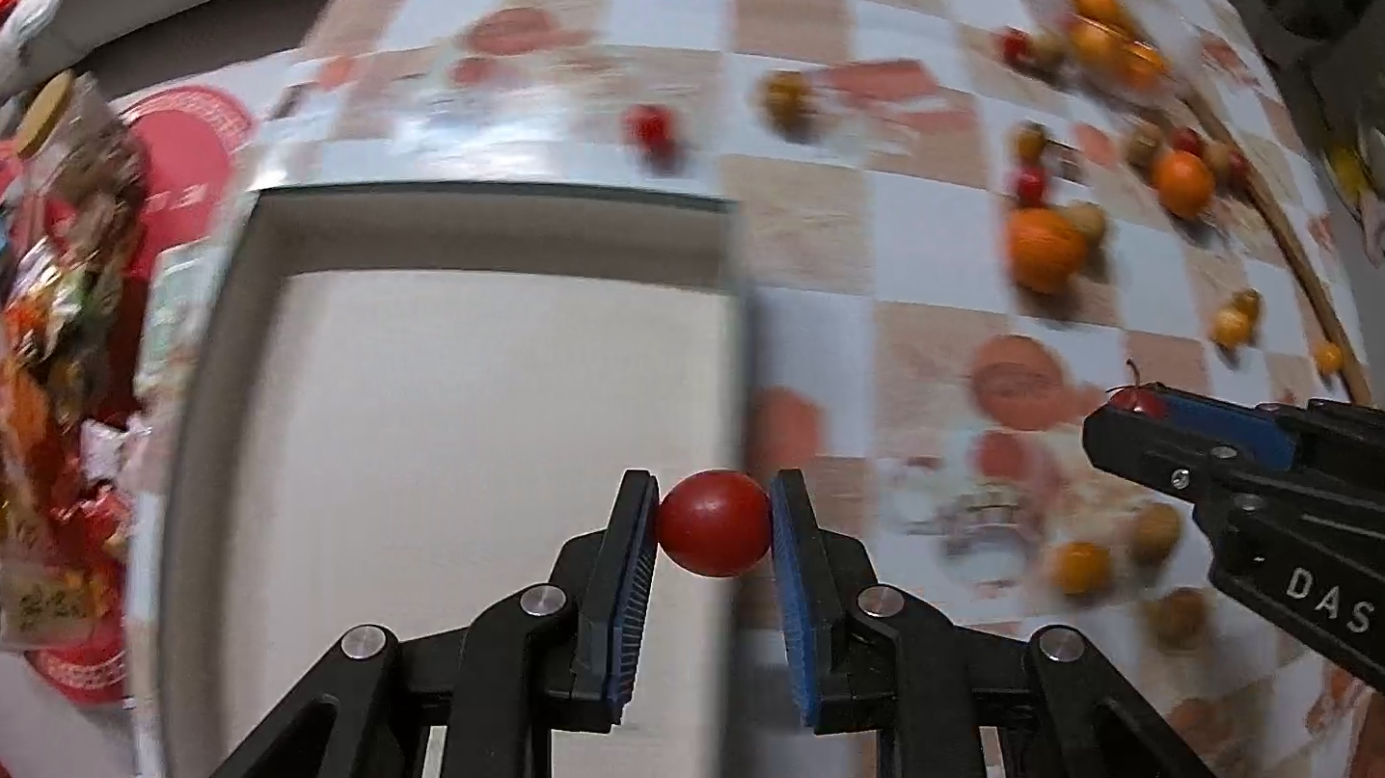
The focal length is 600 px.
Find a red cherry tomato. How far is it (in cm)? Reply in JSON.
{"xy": [716, 518], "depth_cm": 11.1}
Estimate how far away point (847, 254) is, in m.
0.238
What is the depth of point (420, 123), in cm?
25.0
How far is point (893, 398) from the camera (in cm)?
21.7
